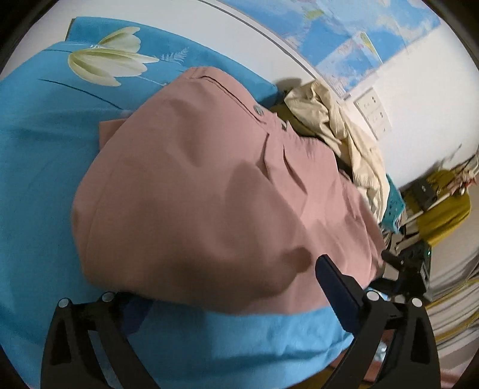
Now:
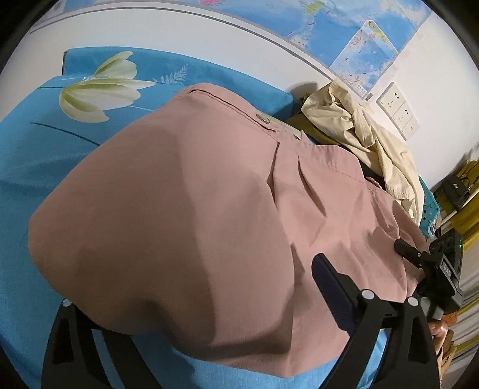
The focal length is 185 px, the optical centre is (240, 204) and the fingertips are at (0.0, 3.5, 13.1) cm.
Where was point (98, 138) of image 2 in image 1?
[112, 99]
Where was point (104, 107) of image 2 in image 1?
[115, 74]
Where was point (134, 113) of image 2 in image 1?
[143, 83]
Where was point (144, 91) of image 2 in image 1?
[150, 65]
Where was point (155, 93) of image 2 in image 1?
[160, 69]
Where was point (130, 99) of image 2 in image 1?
[138, 70]
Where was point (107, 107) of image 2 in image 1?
[117, 74]
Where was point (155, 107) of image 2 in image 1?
[161, 82]
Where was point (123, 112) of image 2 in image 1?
[133, 81]
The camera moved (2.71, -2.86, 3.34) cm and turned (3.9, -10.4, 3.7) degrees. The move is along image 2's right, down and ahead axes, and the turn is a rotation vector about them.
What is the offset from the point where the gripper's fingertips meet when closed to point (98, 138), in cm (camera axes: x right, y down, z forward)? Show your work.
In image 1: (112, 99)
Lens distortion: significant, but it mostly cancels in the depth
Corrected for the turn = (112, 99) rotated by (-3.9, 10.4, -3.7) degrees = (155, 131)
Shift in x = 155 - 98 = 57 px
Pixels from centre = 155 - 240 = -85 px
Depth = (focal length × move right - pixels from centre × move ahead) / shift = (185 × 2.71 - (-85) × 3.34) / 57 = (501.35 - (-283.9)) / 57 = 785.25 / 57 = 13.8 cm
Right of the camera ≈ -14.5 cm
Down from the camera ≈ -6.7 cm
Offset = (right, down, depth) - fingertips = (-14.5, -6.7, 13.8) - (0.0, 3.5, 13.1) = (-14.5, -10.2, 0.7) cm
Is that point where the fingertips would close? no
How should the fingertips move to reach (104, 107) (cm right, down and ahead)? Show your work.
In image 1: (115, 74)
Lens distortion: too large to triangulate
Depth by eye ≈ 16.5 cm
Right of the camera ≈ -17.5 cm
Down from the camera ≈ -12.6 cm
Offset = (right, down, depth) - fingertips = (-17.5, -12.6, 16.5) - (0.0, 3.5, 13.1) = (-17.5, -16.1, 3.4) cm
Is that point where the fingertips would close? no
